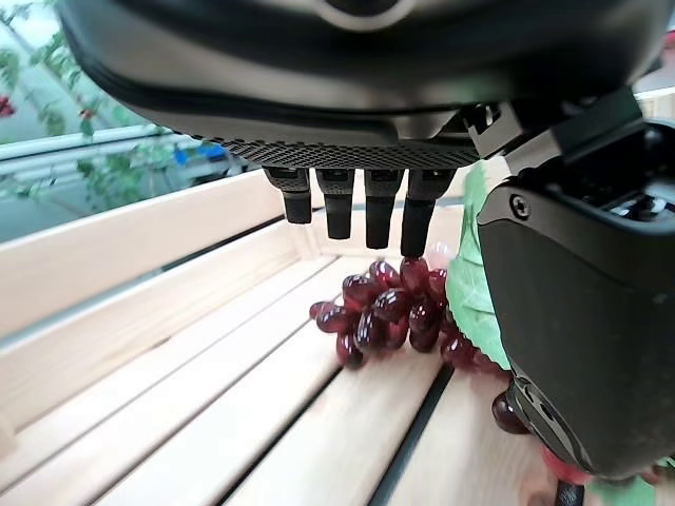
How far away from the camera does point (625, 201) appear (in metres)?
0.06

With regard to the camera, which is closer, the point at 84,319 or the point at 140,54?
the point at 140,54

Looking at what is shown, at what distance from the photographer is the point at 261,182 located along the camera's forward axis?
0.41 metres

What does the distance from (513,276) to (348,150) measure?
0.05 meters

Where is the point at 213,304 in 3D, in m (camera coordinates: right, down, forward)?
(-0.152, 0.043, 0.345)

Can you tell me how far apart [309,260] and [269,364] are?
20.4cm

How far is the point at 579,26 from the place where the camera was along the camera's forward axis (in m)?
0.04

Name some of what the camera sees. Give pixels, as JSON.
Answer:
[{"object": "grapes", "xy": [384, 311]}]

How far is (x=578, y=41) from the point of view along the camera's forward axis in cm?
4.5

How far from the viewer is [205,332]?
306mm

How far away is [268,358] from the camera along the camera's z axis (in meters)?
0.24

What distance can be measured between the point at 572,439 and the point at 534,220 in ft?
0.19

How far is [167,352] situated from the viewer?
288 millimetres

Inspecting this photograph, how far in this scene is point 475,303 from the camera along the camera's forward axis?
0.16 m

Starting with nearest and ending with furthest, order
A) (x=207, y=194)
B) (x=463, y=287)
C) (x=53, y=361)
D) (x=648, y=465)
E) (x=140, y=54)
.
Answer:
1. (x=140, y=54)
2. (x=648, y=465)
3. (x=463, y=287)
4. (x=53, y=361)
5. (x=207, y=194)

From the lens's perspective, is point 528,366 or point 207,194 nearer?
point 528,366

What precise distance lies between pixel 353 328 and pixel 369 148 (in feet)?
0.54

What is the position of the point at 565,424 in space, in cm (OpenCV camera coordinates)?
(5.2, 4.0, 8.0)
